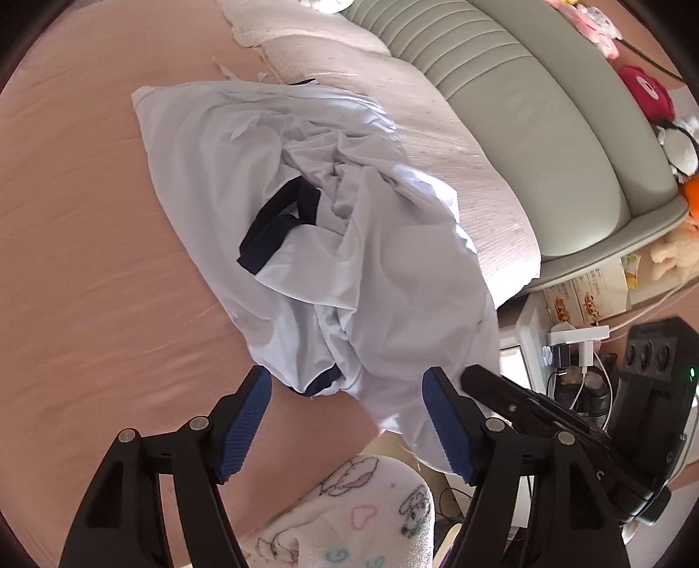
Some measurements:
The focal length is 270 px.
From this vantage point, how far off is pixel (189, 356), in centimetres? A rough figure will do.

19 cm

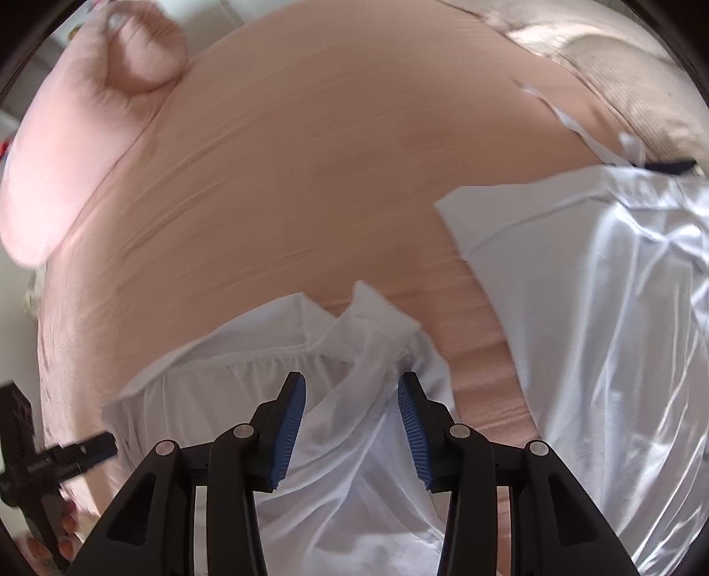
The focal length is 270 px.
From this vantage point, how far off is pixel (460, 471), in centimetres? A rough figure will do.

6 cm

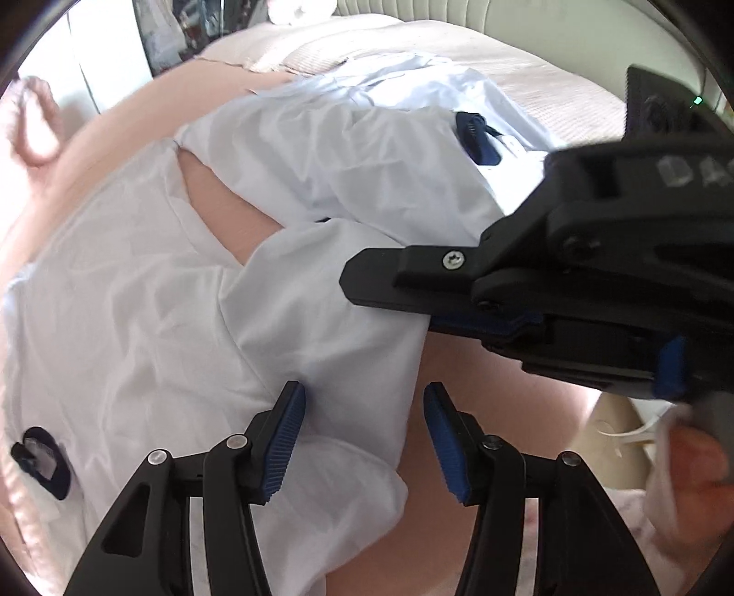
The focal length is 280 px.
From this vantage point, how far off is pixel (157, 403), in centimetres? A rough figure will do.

10 cm

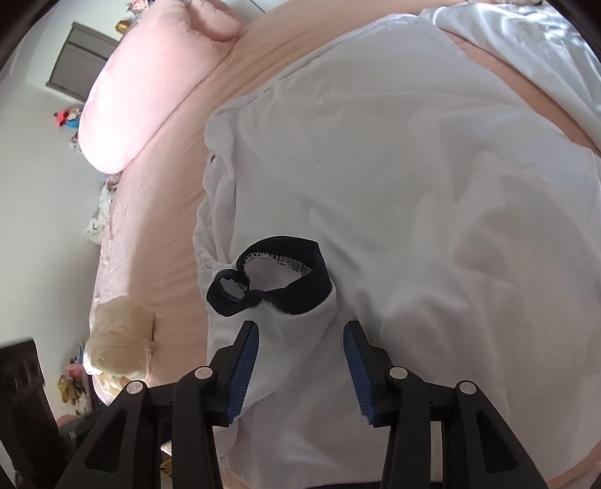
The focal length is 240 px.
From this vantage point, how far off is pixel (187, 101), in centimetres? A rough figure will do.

57 cm

